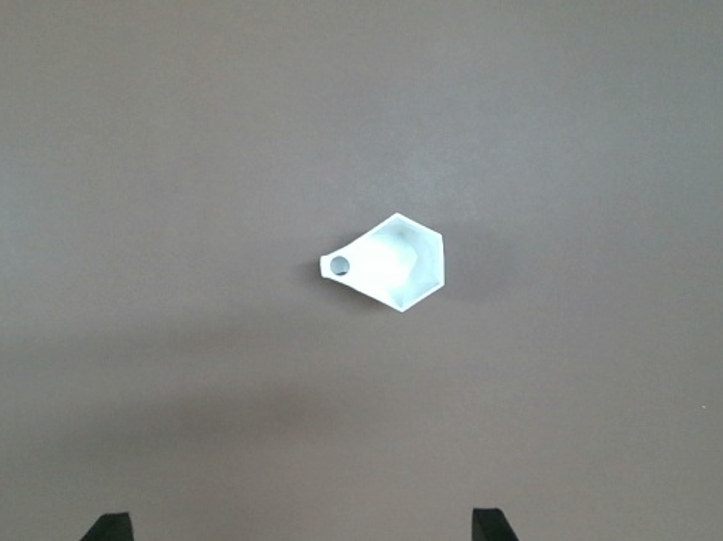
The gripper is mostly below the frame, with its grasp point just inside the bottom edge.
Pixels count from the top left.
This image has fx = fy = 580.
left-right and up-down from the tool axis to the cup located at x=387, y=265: right by 0.06 meters, then up by 0.06 meters
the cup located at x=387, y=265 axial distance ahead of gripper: 0.41 meters
